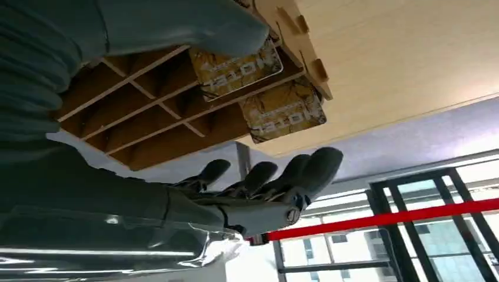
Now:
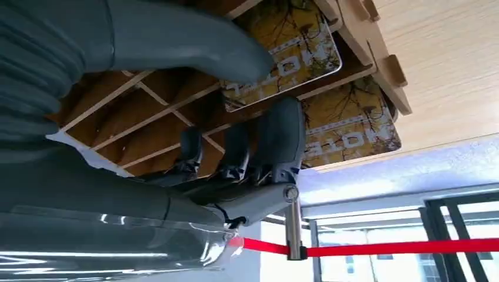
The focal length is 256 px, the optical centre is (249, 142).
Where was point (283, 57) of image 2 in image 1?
[244, 62]
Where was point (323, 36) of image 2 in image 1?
[270, 48]
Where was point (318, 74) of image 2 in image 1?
[268, 74]
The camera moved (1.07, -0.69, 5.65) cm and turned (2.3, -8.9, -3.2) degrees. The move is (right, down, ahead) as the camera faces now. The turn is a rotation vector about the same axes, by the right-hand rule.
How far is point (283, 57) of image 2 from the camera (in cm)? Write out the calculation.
Same point in image 1: (244, 62)
Lens distortion: small
With the camera's turn undone = (244, 62) rotated by (-2.3, 8.9, 3.2) degrees = (288, 73)
Disparity in y = 73 − 57 = 16 px
Pixels from centre = 73 − 142 = -69 px
Depth = (focal length × move down − pixels from centre × move ahead) / disparity = (256 × (-0.69) − (-69) × 5.65) / 16 = (-176.64 − (-389.85)) / 16 = 213.21 / 16 = 13.3 cm
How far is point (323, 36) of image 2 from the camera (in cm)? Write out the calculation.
Same point in image 1: (270, 48)
Lens distortion: small
With the camera's turn undone = (270, 48) rotated by (-2.3, 8.9, 3.2) degrees = (315, 60)
Disparity in y = 60 − 36 = 24 px
Pixels from centre = 60 − 142 = -82 px
Depth = (focal length × move down − pixels from centre × move ahead) / disparity = (256 × (-0.69) − (-82) × 5.65) / 24 = (-176.64 − (-463.3)) / 24 = 286.66 / 24 = 11.9 cm
